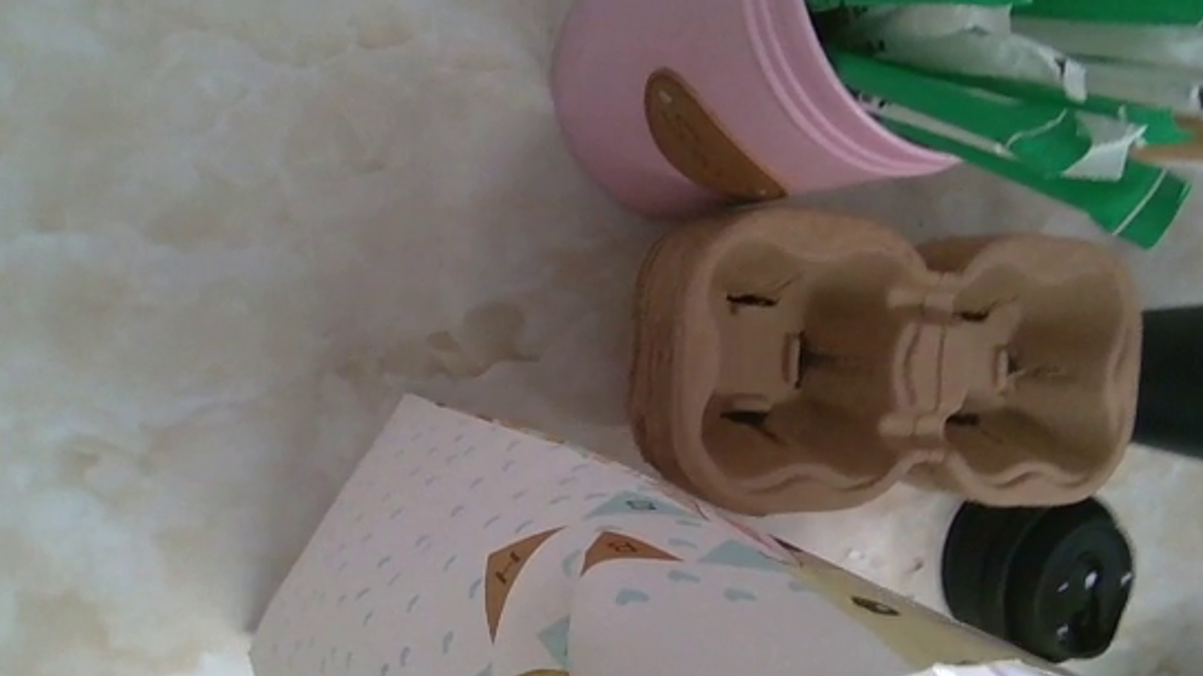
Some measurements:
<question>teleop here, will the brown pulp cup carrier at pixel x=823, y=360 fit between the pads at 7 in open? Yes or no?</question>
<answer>yes</answer>
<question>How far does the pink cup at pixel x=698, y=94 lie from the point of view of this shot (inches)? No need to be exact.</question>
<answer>~10 in</answer>
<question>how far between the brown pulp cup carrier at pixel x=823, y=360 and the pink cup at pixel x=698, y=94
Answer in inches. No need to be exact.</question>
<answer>~5 in</answer>
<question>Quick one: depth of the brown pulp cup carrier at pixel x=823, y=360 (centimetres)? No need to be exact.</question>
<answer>~34 cm</answer>
